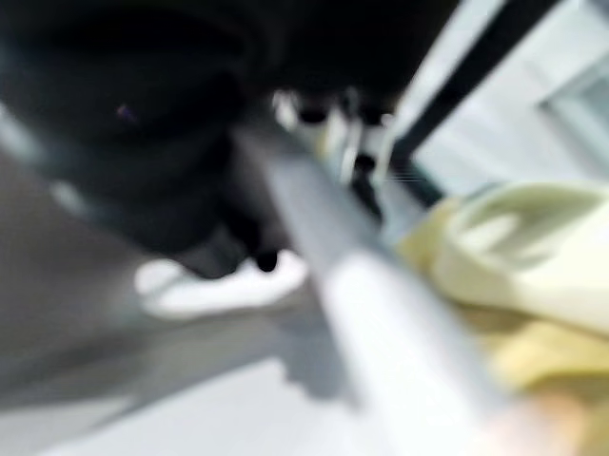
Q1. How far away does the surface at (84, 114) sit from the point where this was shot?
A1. 58 mm.

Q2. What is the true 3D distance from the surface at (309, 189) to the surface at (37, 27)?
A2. About 65 mm, straight-line.

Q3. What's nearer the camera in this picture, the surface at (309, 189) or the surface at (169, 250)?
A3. The nearer one is the surface at (309, 189).

